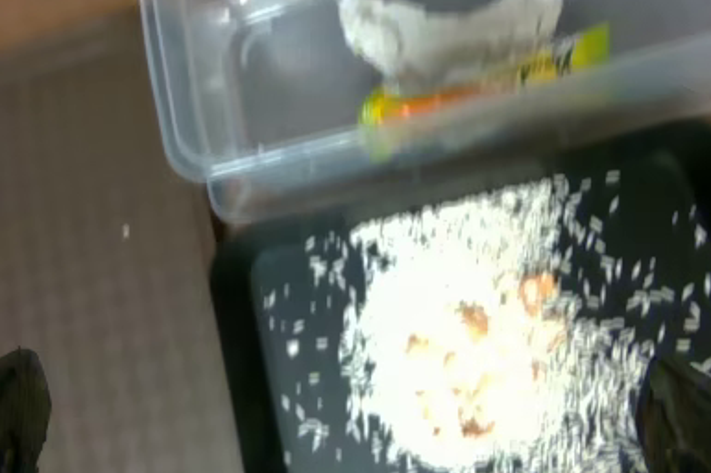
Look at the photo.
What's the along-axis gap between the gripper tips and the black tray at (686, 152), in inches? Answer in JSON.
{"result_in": 8.9}
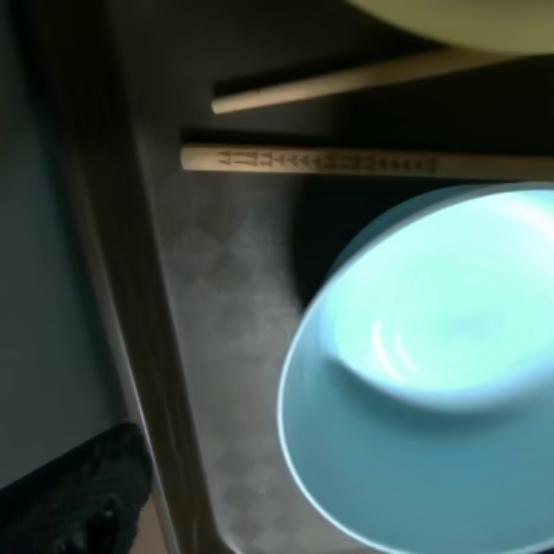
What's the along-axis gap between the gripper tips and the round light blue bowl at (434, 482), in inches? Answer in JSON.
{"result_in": 2.0}
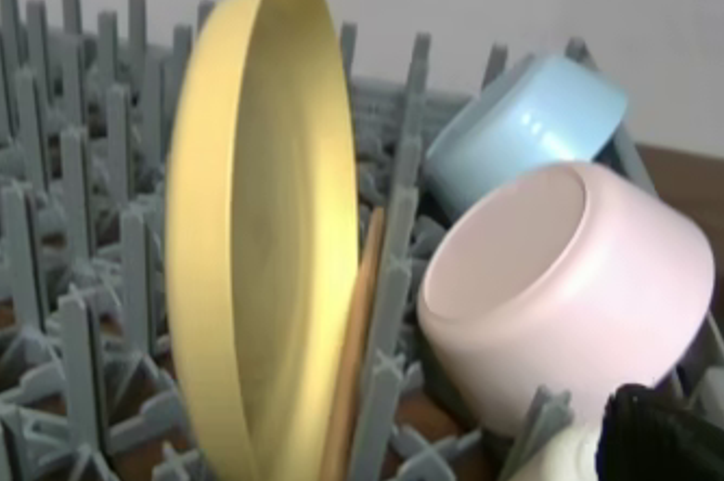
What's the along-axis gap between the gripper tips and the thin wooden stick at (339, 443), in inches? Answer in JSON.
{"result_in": 4.1}
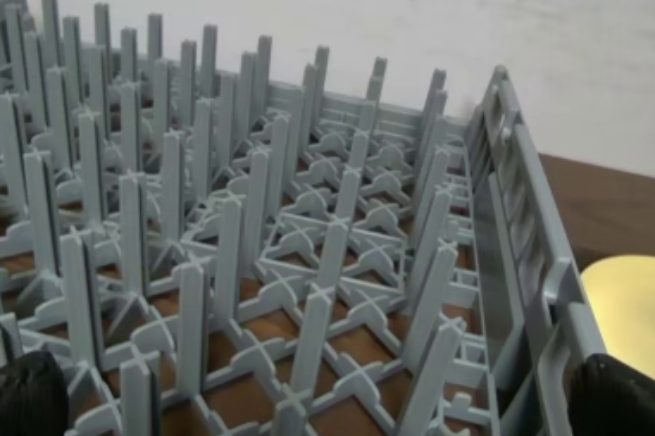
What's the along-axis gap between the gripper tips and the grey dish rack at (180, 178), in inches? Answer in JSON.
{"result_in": 9.6}
